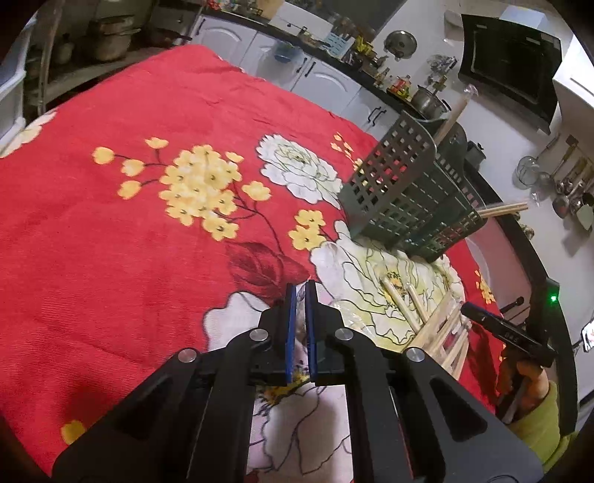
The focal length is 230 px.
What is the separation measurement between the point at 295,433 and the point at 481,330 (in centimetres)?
37.6

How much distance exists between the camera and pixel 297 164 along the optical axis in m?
0.24

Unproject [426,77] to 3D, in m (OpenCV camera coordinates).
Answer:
(1.166, -1.434, 1.442)

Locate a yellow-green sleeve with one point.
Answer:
(545, 420)

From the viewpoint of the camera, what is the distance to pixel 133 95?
0.17 meters

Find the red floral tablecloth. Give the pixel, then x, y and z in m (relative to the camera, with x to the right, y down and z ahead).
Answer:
(129, 111), at (-0.162, -0.122, 0.153)

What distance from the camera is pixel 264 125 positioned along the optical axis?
10.42 inches

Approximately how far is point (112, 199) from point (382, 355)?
16.2cm

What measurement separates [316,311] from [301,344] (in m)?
0.04

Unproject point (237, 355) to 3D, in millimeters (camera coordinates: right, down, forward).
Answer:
(-19, 39, 66)

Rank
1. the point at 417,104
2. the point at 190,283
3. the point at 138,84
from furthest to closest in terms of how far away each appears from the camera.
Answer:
the point at 417,104 > the point at 138,84 > the point at 190,283

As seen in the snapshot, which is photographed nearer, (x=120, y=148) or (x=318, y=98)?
(x=120, y=148)

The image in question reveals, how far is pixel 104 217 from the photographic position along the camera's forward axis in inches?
3.87

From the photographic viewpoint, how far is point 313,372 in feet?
0.21

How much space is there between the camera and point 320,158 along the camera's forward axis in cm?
28.3

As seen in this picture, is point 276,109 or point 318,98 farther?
point 318,98

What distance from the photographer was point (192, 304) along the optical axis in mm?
102

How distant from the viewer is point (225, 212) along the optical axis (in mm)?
155

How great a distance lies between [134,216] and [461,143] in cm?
34.3
